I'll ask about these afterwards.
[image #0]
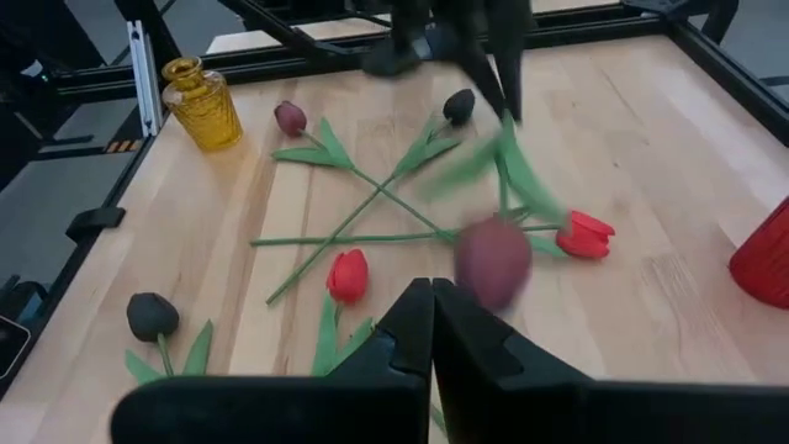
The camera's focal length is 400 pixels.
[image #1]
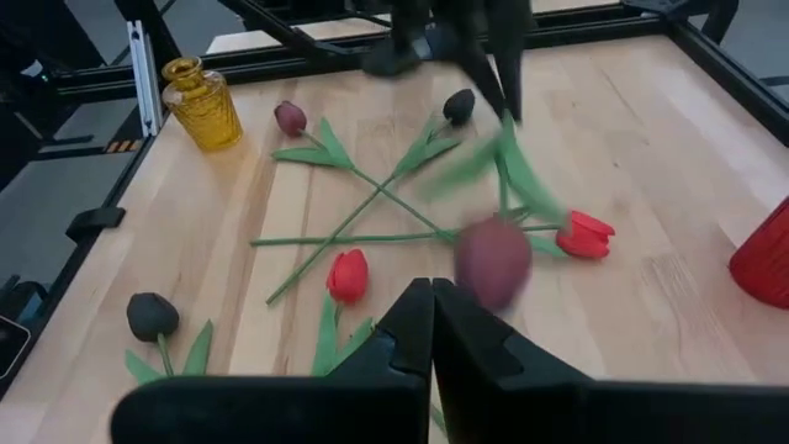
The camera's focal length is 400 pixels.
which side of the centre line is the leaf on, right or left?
Left.
